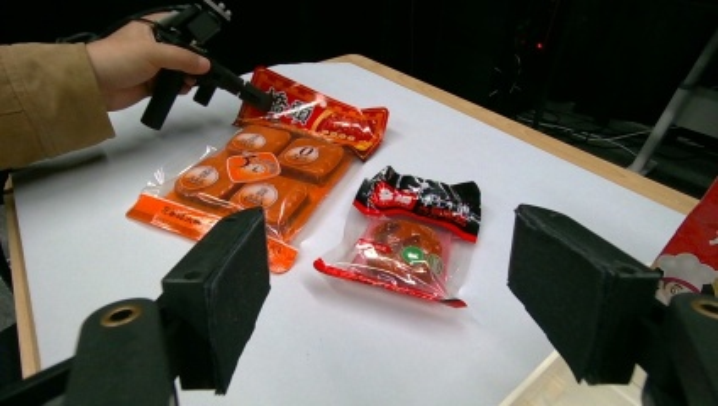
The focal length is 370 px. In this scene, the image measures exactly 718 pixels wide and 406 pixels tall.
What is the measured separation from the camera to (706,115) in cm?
130.1

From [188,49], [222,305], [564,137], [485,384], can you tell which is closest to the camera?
[222,305]

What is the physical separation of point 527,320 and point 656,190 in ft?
0.898

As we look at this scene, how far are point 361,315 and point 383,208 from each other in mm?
108

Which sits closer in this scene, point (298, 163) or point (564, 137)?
point (298, 163)

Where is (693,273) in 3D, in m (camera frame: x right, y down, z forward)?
(0.187, 0.039, 0.204)

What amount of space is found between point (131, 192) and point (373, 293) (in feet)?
0.899

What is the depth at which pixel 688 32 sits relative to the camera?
149.5 cm

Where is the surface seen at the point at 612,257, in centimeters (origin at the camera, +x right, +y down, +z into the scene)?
(4.9, 1.1, 7.0)

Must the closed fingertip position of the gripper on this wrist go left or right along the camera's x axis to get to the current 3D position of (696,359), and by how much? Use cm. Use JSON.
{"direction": "right", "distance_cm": 3.9}

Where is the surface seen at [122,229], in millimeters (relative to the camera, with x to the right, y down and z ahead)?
(-216, 24, 335)

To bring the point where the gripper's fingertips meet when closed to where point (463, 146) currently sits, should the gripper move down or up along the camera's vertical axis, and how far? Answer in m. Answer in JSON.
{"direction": "up", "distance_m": 0.075}

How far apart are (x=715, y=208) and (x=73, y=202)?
0.500 metres

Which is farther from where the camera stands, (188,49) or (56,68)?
(188,49)

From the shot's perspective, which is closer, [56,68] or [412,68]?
[56,68]

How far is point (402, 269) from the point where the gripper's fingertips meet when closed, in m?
0.173

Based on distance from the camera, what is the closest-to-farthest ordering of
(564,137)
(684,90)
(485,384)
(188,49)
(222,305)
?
1. (222,305)
2. (485,384)
3. (188,49)
4. (684,90)
5. (564,137)

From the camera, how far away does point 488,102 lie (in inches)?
67.97

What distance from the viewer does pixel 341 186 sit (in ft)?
1.266

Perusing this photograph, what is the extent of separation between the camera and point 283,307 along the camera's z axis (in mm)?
273

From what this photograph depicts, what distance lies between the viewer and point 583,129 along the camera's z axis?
1.806 metres

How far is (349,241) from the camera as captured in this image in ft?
1.065

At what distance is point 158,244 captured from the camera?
321mm

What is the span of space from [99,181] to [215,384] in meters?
0.409

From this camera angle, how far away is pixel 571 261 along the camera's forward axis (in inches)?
2.94

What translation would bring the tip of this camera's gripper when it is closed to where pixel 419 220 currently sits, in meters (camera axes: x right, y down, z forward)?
(0.045, 0.009, 0.212)

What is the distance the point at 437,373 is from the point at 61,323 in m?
0.266
